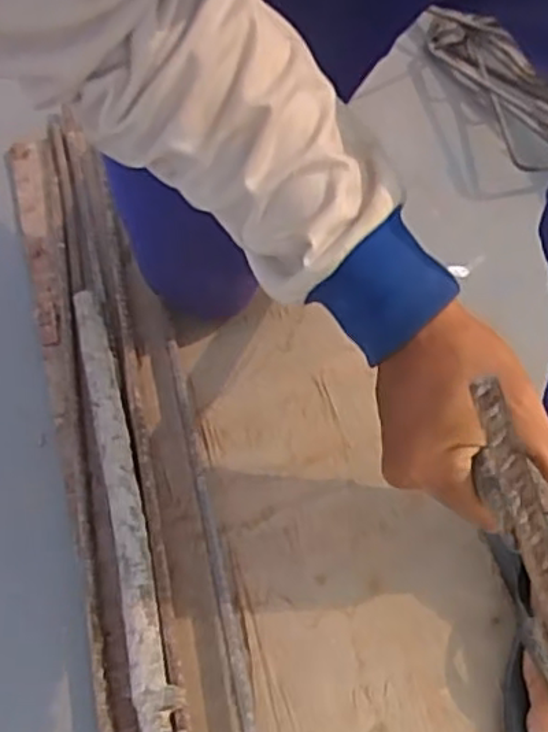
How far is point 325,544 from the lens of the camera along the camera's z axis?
696 mm

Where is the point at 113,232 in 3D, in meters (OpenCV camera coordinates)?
(-0.180, -0.149, 0.923)

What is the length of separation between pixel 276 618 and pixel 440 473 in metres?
0.332

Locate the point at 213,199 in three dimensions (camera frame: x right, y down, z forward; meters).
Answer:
(-0.031, -0.085, 0.422)

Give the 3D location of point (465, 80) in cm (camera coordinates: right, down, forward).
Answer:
(24.3, -36.2, 103.5)

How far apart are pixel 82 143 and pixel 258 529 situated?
54.9 cm

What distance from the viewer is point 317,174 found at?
0.403m

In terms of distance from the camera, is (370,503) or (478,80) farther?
(478,80)

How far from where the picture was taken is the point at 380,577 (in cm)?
67.7

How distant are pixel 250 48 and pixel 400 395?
0.598ft

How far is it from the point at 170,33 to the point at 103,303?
0.483 m

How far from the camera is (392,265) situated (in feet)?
1.330

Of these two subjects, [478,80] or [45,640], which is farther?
[45,640]

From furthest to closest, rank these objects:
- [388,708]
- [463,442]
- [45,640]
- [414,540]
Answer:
[45,640], [414,540], [388,708], [463,442]

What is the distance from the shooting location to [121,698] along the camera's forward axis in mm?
629

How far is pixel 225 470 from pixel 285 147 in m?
0.406

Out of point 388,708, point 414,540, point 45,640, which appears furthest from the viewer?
point 45,640

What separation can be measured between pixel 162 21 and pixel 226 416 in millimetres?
449

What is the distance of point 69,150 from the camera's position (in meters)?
1.000

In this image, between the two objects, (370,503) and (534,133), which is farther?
(534,133)

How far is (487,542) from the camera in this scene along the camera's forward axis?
0.685 m

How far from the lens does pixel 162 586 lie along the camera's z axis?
26.13 inches

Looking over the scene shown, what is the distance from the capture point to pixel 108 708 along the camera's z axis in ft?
2.040
